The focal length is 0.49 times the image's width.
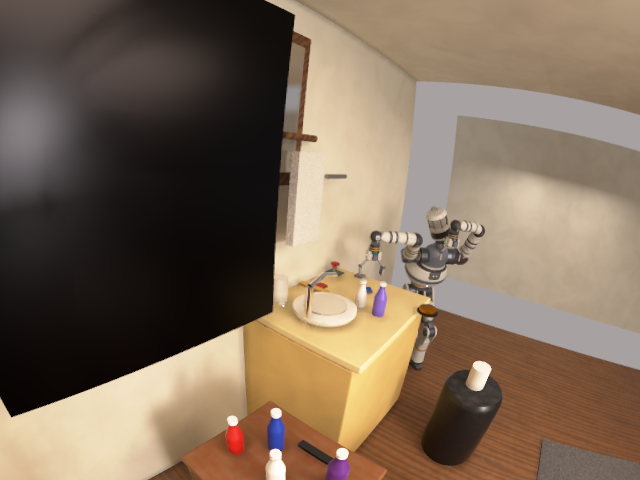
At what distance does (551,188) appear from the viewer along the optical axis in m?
3.427

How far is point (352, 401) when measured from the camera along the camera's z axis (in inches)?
49.54

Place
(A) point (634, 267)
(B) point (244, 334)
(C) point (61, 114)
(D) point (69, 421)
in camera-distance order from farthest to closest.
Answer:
(A) point (634, 267)
(B) point (244, 334)
(D) point (69, 421)
(C) point (61, 114)

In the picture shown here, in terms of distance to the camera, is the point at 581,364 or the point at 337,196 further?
the point at 581,364

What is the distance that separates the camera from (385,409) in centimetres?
183.5

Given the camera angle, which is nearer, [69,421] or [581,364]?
[69,421]

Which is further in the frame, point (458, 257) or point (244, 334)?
point (458, 257)

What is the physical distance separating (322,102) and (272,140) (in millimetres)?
704

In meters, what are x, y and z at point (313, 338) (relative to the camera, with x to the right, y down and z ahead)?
(-0.028, 0.426, 1.316)

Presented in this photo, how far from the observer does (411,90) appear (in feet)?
8.368

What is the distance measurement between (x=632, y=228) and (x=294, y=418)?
468.0 cm

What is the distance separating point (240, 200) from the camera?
1.045m

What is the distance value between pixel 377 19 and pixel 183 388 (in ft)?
7.077

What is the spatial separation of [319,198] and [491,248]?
3.570m

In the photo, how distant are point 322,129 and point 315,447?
1.551 metres

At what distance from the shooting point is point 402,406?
198.2cm

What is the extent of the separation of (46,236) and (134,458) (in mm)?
1234

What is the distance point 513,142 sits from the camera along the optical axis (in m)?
3.643

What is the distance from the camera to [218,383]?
4.886 feet

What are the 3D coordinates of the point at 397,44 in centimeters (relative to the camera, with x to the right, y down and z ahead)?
(51.0, -128.6, 175.1)

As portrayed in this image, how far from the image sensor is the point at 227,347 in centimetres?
149.5

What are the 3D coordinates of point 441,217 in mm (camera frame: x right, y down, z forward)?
(790, -146, 1938)

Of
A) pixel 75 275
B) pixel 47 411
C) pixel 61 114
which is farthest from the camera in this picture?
pixel 47 411
